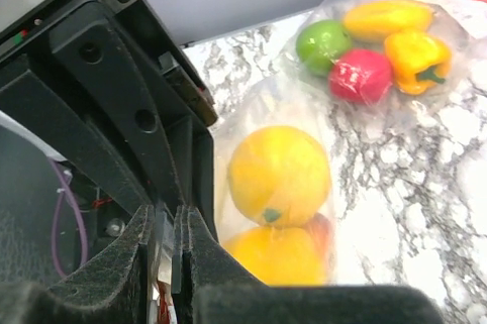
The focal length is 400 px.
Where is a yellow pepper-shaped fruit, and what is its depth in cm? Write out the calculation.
Position in the image: (419, 57)
Edges: (410, 29), (430, 87)
Size in pixels = sqrt((430 - 410)^2 + (87 - 29)^2) = 61 px
Physical size ≈ 8.3 cm
Distance from the camera = focal length * physical size / size in pixels = 400 * 8.3 / 61 = 54.4 cm
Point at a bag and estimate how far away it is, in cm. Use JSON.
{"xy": [385, 48], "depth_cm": 54.5}
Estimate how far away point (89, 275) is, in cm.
8.2
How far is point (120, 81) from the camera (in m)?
0.146
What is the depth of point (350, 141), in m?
0.560
